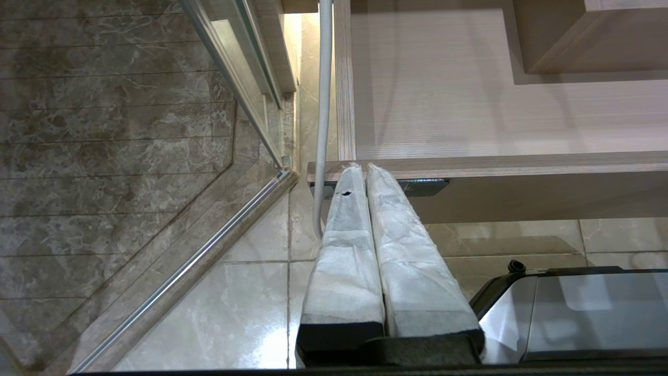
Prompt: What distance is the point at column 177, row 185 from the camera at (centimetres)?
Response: Roughly 64.0 centimetres from the viewpoint.

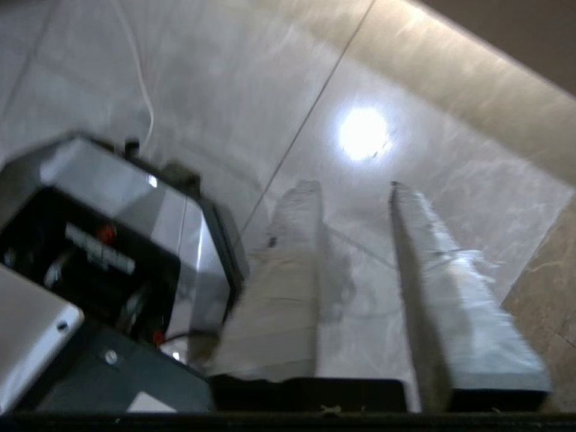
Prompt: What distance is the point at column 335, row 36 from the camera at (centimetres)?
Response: Roughly 76.8 centimetres from the viewpoint.

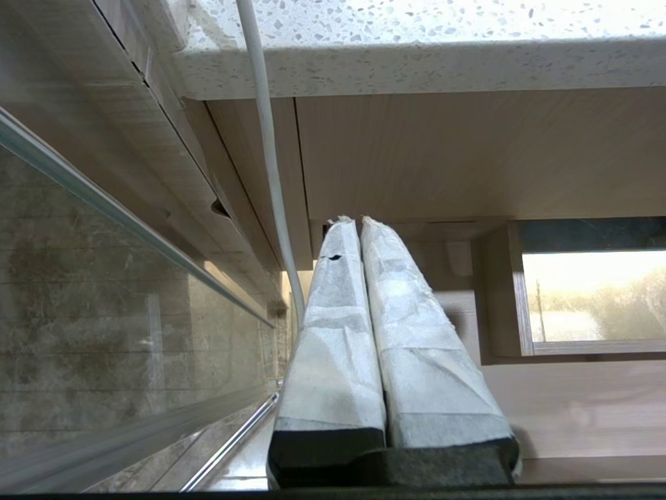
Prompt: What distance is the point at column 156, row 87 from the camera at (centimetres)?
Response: Roughly 21.3 centimetres from the viewpoint.

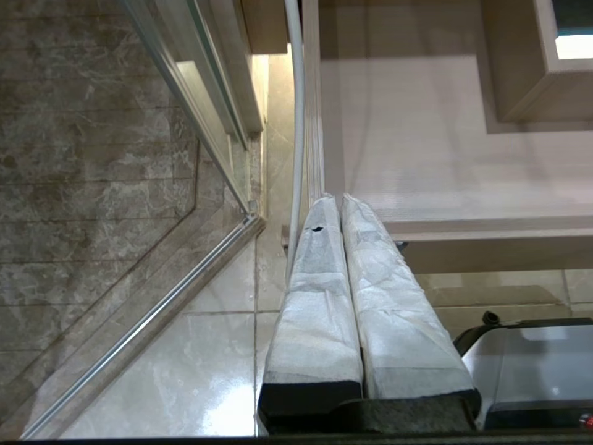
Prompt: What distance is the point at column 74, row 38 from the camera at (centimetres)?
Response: Roughly 82.4 centimetres from the viewpoint.

